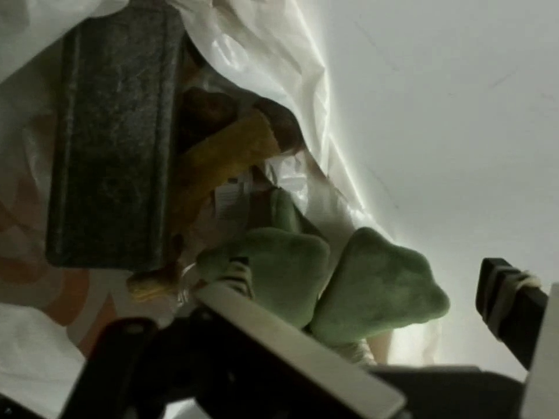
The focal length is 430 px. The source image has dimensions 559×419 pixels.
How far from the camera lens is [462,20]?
6.75 inches

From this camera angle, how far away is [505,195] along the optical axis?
20.1 cm

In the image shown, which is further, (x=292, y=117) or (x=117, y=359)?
(x=292, y=117)

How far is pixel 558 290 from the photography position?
0.398 feet

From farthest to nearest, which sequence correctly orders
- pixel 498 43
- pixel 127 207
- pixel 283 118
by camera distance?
pixel 283 118
pixel 127 207
pixel 498 43

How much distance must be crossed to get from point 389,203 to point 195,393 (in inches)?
6.33

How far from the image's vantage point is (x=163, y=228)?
20.5 cm

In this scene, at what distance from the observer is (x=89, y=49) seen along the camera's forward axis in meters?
0.199

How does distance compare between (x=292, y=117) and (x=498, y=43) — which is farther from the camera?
(x=292, y=117)

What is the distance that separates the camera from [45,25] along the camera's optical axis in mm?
165

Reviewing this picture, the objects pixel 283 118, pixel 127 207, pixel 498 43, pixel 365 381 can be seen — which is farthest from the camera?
pixel 283 118

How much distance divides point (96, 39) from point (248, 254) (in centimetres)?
12.3

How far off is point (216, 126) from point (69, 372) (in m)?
0.148

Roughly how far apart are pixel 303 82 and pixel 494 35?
91 mm

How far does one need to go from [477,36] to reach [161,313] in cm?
22.8

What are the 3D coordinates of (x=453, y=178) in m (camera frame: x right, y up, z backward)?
(0.086, 0.015, -0.211)

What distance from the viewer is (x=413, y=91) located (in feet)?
0.650

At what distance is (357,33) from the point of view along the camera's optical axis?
19.8 centimetres

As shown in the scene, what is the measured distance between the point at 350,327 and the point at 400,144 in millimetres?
98

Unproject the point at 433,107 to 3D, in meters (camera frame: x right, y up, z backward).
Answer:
(0.071, 0.047, -0.197)

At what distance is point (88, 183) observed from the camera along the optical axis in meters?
0.199

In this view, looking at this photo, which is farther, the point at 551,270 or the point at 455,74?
the point at 551,270

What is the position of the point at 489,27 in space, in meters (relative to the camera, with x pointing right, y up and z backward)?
(0.083, 0.072, -0.167)
